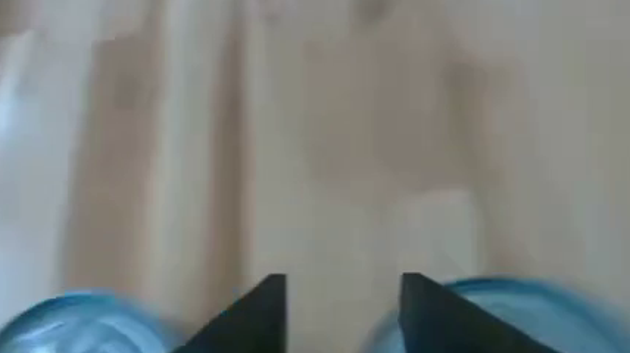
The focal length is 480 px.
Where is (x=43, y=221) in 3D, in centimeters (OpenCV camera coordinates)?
(-12.4, 2.0, 21.4)

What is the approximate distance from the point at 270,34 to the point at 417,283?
0.175 metres

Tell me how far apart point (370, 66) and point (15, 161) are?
0.178 metres

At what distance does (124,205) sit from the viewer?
0.688ft

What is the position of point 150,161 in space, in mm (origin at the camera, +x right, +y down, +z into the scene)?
(-75, -7, 218)

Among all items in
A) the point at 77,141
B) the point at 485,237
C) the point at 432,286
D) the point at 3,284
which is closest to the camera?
the point at 432,286

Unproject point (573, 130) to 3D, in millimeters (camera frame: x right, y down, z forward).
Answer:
(101, -18, 189)

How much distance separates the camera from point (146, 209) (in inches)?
8.15

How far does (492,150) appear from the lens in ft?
0.627

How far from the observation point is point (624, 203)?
17.3 cm

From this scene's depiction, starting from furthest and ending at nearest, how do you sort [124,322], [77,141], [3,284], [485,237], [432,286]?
[77,141], [3,284], [485,237], [124,322], [432,286]

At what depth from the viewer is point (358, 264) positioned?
179 mm

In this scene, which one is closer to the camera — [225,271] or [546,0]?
[225,271]

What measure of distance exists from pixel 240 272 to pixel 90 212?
7.9 cm

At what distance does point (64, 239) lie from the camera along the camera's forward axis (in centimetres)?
20.7

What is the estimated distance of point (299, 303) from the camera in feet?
0.577

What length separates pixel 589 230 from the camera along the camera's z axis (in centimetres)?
17.0

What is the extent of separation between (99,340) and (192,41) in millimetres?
157

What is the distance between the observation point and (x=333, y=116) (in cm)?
21.2

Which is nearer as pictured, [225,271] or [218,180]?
[225,271]

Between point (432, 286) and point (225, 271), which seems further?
point (225, 271)

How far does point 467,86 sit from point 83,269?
18.1 centimetres

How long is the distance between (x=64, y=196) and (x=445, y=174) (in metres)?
0.170
